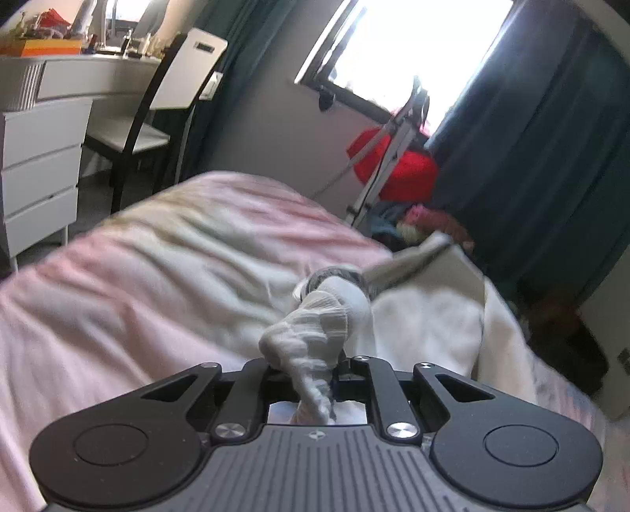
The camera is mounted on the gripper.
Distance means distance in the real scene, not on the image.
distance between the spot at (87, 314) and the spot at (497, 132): 67.7 in
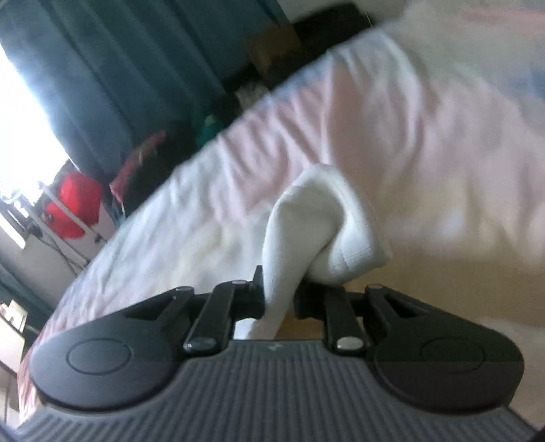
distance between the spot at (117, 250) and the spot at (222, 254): 11.5 in
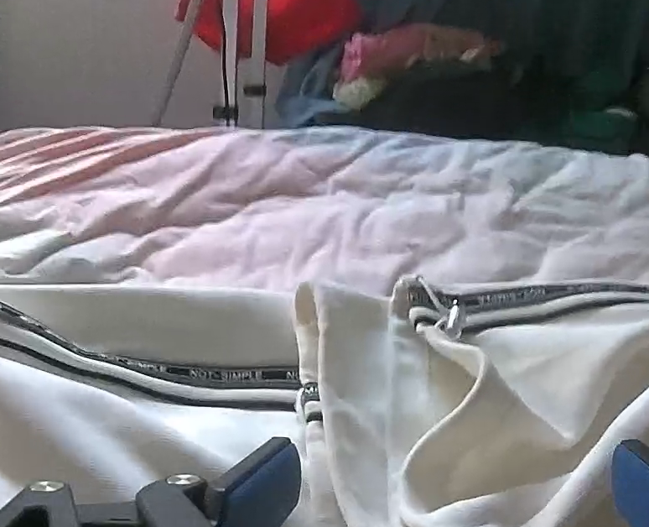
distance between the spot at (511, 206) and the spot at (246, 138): 12.1 in
